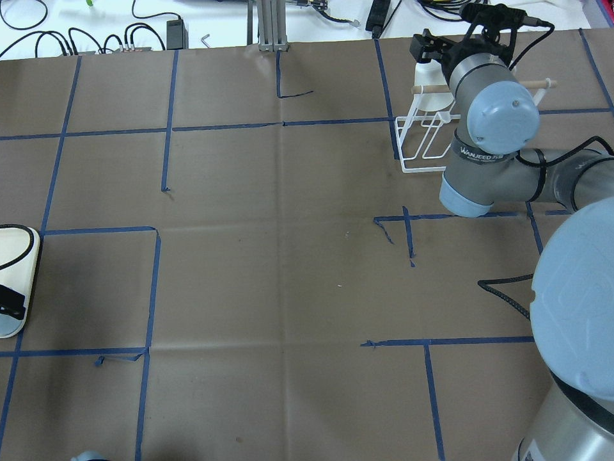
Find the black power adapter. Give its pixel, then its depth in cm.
(177, 37), 119.3 cm
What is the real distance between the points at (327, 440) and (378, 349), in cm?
17.2
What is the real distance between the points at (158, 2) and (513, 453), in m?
1.357
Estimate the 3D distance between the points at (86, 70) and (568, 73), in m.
1.112
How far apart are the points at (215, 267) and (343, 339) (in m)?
0.271
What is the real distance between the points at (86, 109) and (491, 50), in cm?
84.2
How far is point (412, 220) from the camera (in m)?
0.872
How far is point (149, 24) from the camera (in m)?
1.223
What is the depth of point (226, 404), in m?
0.749
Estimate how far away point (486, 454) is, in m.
0.703
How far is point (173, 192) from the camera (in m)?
0.932
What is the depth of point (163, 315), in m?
0.821
